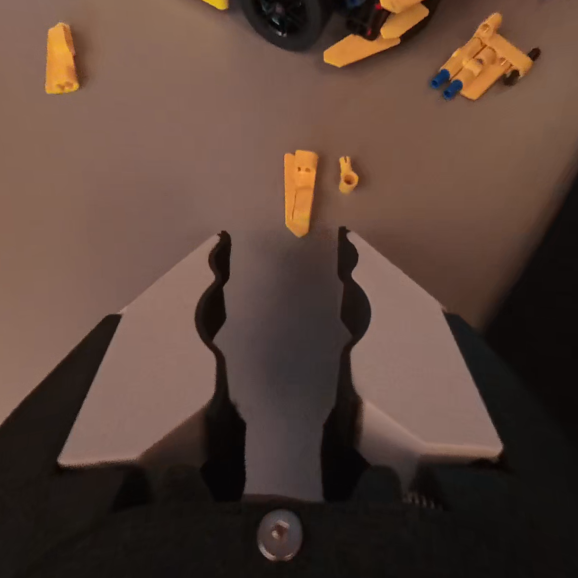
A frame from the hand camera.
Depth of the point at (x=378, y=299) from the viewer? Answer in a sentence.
The distance between the lens and the point at (x=378, y=299) is 0.098 m.
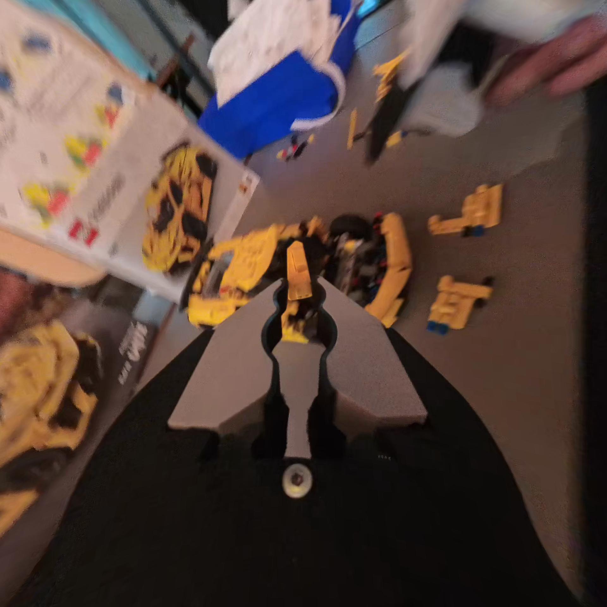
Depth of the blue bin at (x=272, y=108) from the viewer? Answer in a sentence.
The distance between the lens and the blue bin at (x=272, y=108) is 0.450 m.
